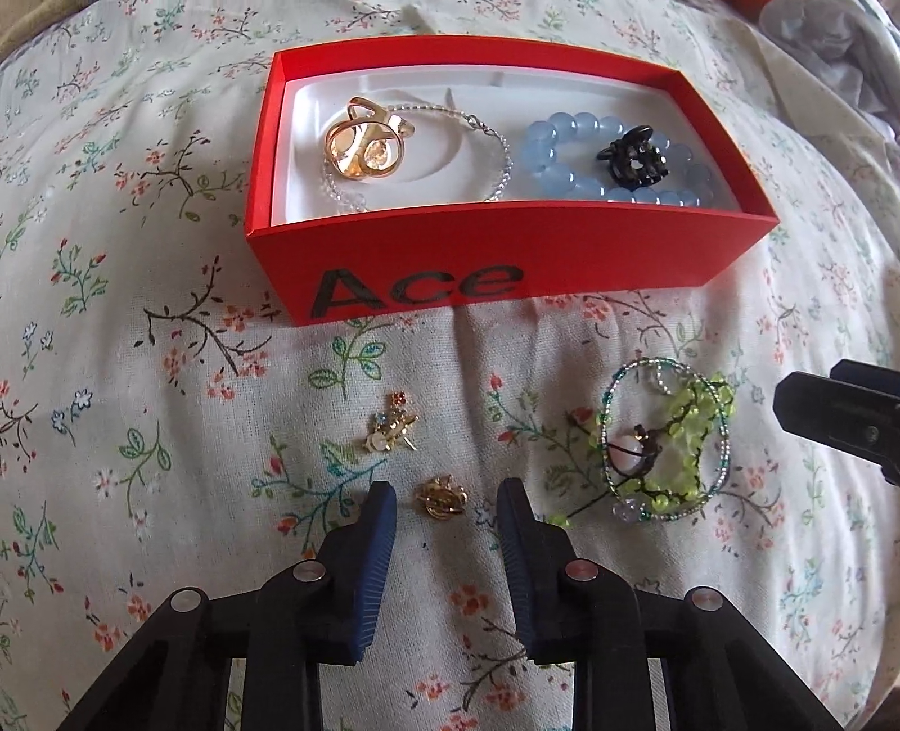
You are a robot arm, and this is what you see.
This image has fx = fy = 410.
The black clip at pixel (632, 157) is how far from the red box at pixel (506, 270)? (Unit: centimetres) 6.3 cm.
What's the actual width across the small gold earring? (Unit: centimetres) 1.4 cm.
